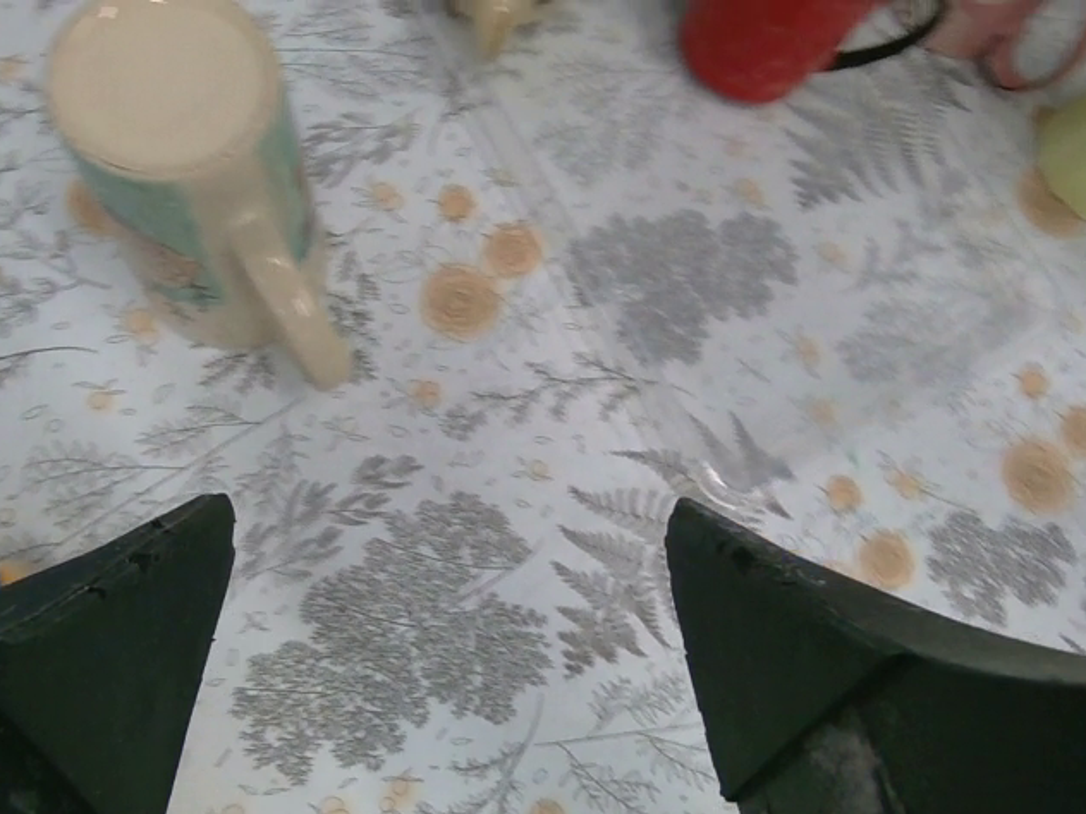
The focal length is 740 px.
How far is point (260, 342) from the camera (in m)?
0.354
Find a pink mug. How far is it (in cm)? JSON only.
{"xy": [980, 33], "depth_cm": 43.2}
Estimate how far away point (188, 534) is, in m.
0.123
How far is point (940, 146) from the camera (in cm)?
43.7
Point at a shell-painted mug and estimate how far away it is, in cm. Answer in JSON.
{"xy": [165, 81], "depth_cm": 23.4}
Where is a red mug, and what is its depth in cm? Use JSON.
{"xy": [758, 43], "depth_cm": 37.8}
